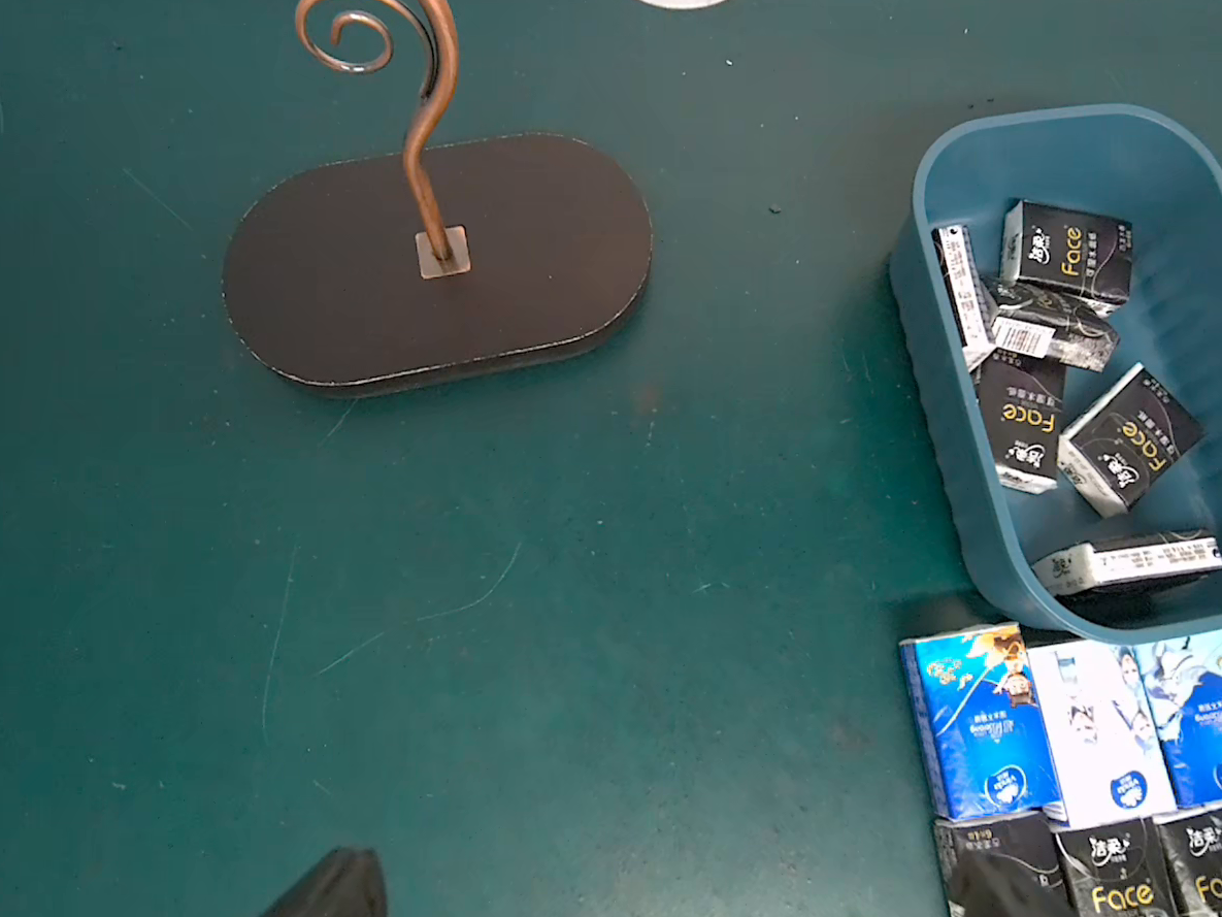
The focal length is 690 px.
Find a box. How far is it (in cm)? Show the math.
Pixel: (979, 718)
Edges: (921, 735), (1038, 710)
Apparent size = √((1038 - 921)² + (735 - 710)²) = 120 px
Actual size ≈ 5.4 cm
Depth = focal length · actual size / apparent size = 690 · 5.4 / 120 = 31.1 cm
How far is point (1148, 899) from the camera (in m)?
0.301
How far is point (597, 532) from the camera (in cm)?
34.3
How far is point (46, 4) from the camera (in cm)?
39.0
